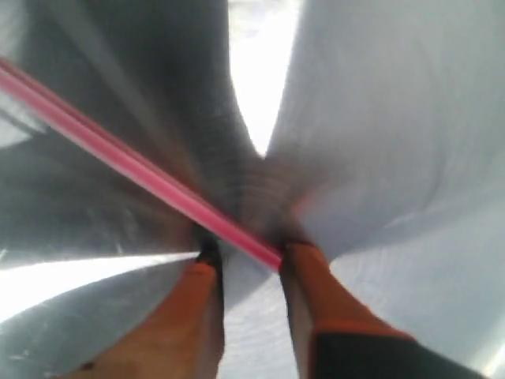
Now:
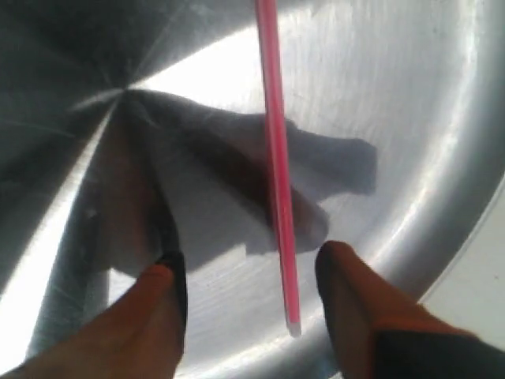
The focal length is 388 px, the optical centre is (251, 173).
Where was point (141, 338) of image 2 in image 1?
on the gripper
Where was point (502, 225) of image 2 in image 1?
out of view
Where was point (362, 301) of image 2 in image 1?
on the gripper
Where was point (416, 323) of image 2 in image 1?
on the gripper
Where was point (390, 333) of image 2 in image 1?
on the gripper
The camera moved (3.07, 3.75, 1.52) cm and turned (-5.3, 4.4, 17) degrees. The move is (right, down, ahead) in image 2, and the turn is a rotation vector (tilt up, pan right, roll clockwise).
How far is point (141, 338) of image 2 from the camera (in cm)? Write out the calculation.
In image 1: it moves with the camera, so can't triangulate
Depth by eye ≈ 7.7 cm
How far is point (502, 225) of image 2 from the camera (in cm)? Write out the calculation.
In image 1: out of view, so can't triangulate
Depth by eye ≈ 16.7 cm
